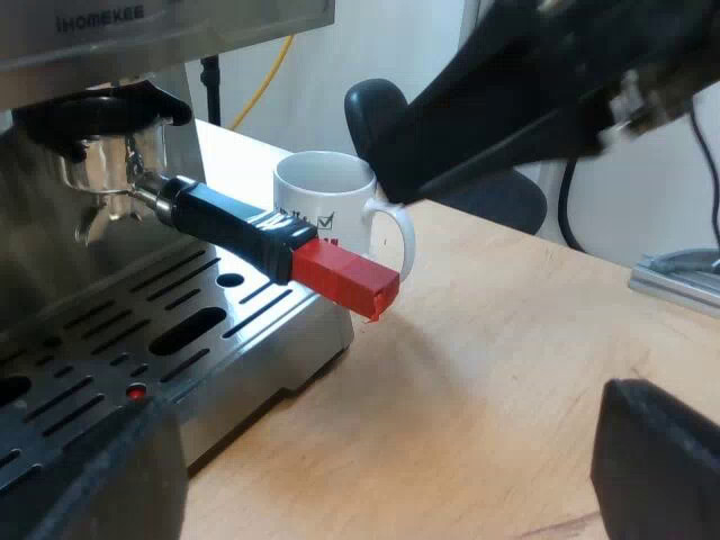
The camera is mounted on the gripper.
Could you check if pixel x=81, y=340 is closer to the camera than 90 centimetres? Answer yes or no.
Yes.
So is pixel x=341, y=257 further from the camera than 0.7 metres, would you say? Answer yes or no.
No.
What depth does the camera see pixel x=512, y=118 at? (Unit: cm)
21.4 centimetres.
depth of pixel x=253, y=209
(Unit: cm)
32.3 centimetres.
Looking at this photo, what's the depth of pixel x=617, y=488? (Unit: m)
0.111 metres.
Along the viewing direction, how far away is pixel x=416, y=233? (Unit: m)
0.660 metres.
